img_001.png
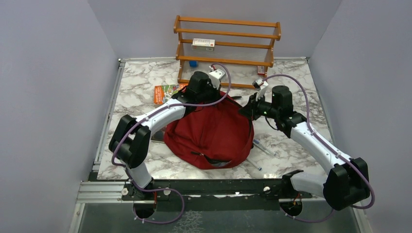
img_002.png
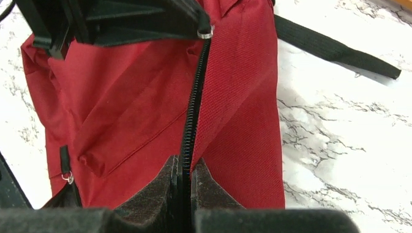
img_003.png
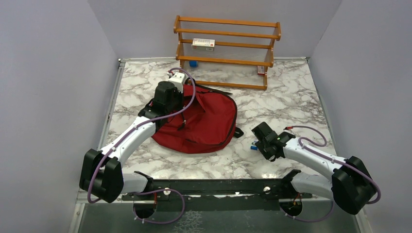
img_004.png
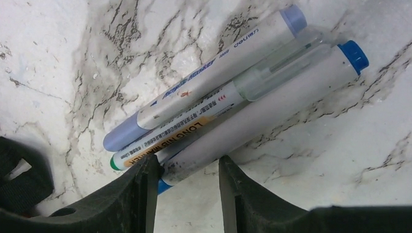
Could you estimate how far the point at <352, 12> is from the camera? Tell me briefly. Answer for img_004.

Close to 11 cm.

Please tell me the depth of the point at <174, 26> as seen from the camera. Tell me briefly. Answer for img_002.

Looks like 17 cm.

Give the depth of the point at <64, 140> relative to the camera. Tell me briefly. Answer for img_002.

About 36 cm.

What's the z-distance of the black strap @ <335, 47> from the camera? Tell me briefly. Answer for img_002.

Estimated at 30 cm.

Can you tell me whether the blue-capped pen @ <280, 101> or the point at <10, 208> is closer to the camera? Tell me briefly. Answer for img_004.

The blue-capped pen @ <280, 101>, I think.

